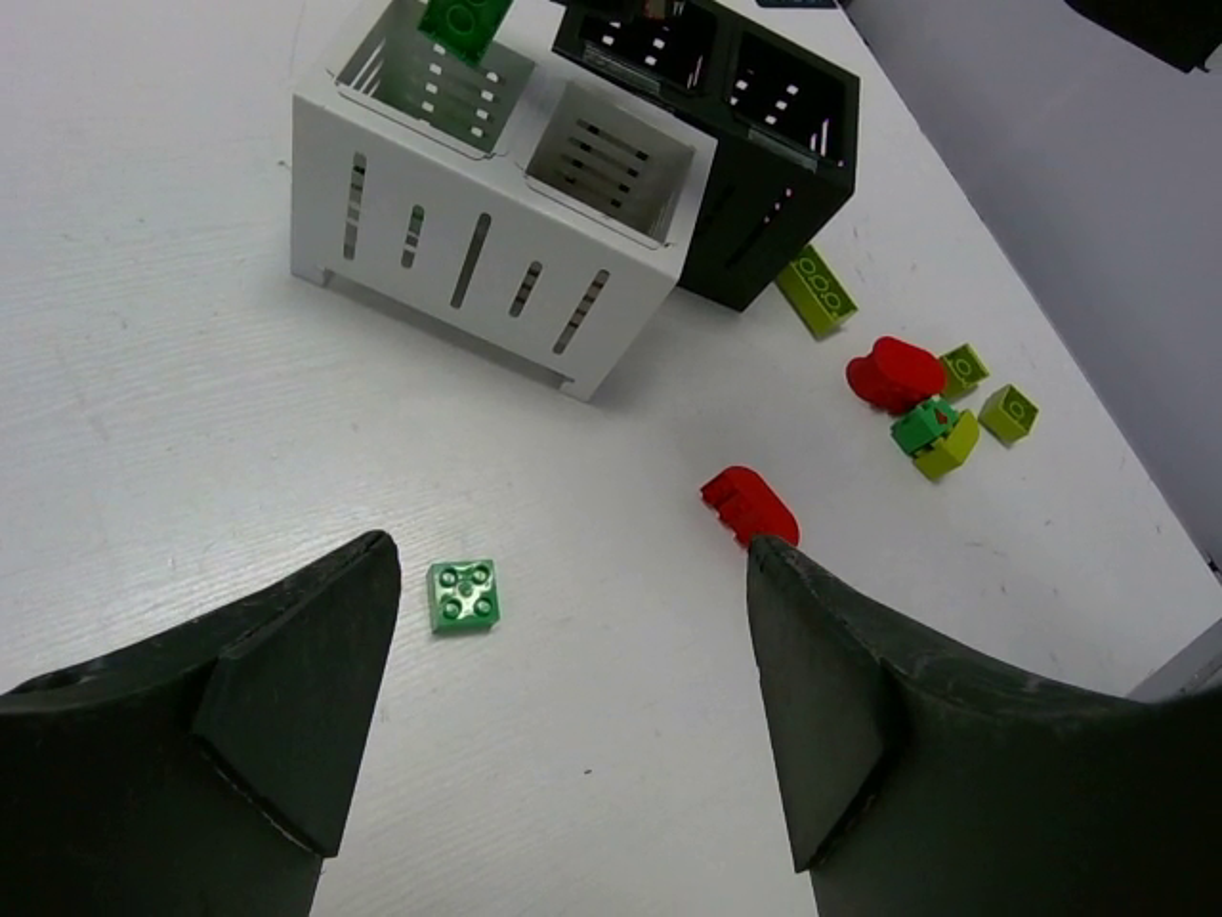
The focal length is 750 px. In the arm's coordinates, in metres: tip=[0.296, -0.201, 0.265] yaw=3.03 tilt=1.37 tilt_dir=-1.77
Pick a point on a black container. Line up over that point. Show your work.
Black container: pixel (764, 144)
Going straight down, the gripper lands at: (394, 718)
Gap right in the image ≈ 0.147 m
Gap up in the image ≈ 0.296 m
Image right, in the arm's axes = (cos(yaw), sin(yaw)) = (cos(3.03), sin(3.03)) = (-0.994, 0.111)
Image up, in the arm's axes = (-sin(yaw), cos(yaw)) = (-0.111, -0.994)
Move = gap right × image right + gap up × image up = 0.147 × (-0.994, 0.111) + 0.296 × (-0.111, -0.994) = (-0.179, -0.278) m
Goal = tip + move = (0.296, -0.201) + (-0.179, -0.278) = (0.117, -0.479) m
Length of the move = √((-0.179)² + (-0.278)²) = 0.331 m
Lined up to begin with (within 0.02 m)? 0.331 ≥ 0.02, so no
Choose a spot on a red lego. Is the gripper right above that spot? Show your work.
Red lego: pixel (749, 505)
Going straight down, the gripper lands at: (394, 718)
Gap right in the image ≈ 0.185 m
Gap up in the image ≈ 0.125 m
Image right, in the arm's axes = (cos(yaw), sin(yaw)) = (cos(3.03), sin(3.03)) = (-0.994, 0.111)
Image up, in the arm's axes = (-sin(yaw), cos(yaw)) = (-0.111, -0.994)
Move = gap right × image right + gap up × image up = 0.185 × (-0.994, 0.111) + 0.125 × (-0.111, -0.994) = (-0.198, -0.104) m
Goal = tip + move = (0.296, -0.201) + (-0.198, -0.104) = (0.098, -0.305) m
Length of the move = √((-0.198)² + (-0.104)²) = 0.224 m
Lined up (within 0.02 m)? 0.224 ≥ 0.02, so no
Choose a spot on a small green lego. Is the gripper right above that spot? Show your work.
Small green lego: pixel (463, 595)
Going straight down, the gripper lands at: (394, 718)
Gap right in the image ≈ 0.024 m
Gap up in the image ≈ 0.058 m
Image right, in the arm's axes = (cos(yaw), sin(yaw)) = (cos(3.03), sin(3.03)) = (-0.994, 0.111)
Image up, in the arm's axes = (-sin(yaw), cos(yaw)) = (-0.111, -0.994)
Move = gap right × image right + gap up × image up = 0.024 × (-0.994, 0.111) + 0.058 × (-0.111, -0.994) = (-0.030, -0.055) m
Goal = tip + move = (0.296, -0.201) + (-0.030, -0.055) = (0.266, -0.256) m
Length of the move = √((-0.030)² + (-0.055)²) = 0.063 m
Lined up (within 0.02 m)? 0.063 ≥ 0.02, so no
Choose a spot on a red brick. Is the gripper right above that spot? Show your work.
Red brick: pixel (896, 373)
Going straight down, the gripper lands at: (394, 718)
Gap right in the image ≈ 0.312 m
Gap up in the image ≈ 0.242 m
Image right, in the arm's axes = (cos(yaw), sin(yaw)) = (cos(3.03), sin(3.03)) = (-0.994, 0.111)
Image up, in the arm's axes = (-sin(yaw), cos(yaw)) = (-0.111, -0.994)
Move = gap right × image right + gap up × image up = 0.312 × (-0.994, 0.111) + 0.242 × (-0.111, -0.994) = (-0.337, -0.206) m
Goal = tip + move = (0.296, -0.201) + (-0.337, -0.206) = (-0.041, -0.407) m
Length of the move = √((-0.337)² + (-0.206)²) = 0.395 m
Lined up (within 0.02 m)? 0.395 ≥ 0.02, so no
